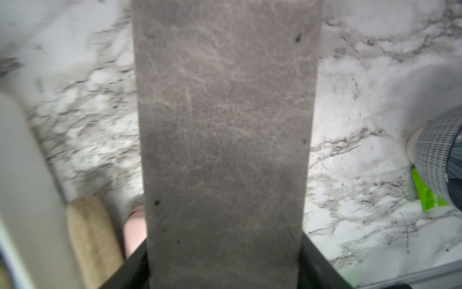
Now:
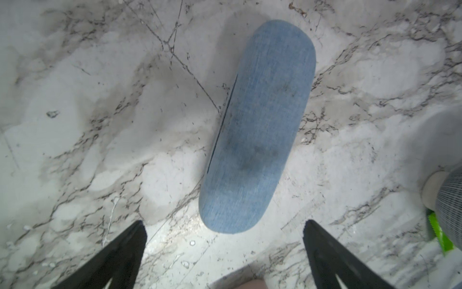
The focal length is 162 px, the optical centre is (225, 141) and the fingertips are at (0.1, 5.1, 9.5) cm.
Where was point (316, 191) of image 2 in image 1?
[293, 111]
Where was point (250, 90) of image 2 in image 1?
out of view
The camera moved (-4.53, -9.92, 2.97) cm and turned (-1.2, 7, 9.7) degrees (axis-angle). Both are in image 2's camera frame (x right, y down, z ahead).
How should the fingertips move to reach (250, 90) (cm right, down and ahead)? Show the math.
Same point in image 1: out of view, so can't triangulate
Estimated depth ≈ 10.8 cm
Right of the camera ≈ 1.7 cm
Down from the camera ≈ -3.2 cm
Offset = (right, down, depth) − fingertips = (1.7, -3.2, 10.8) − (0.1, 5.1, 9.5) = (1.6, -8.3, 1.3) cm
Is that point where the fingertips would close? no
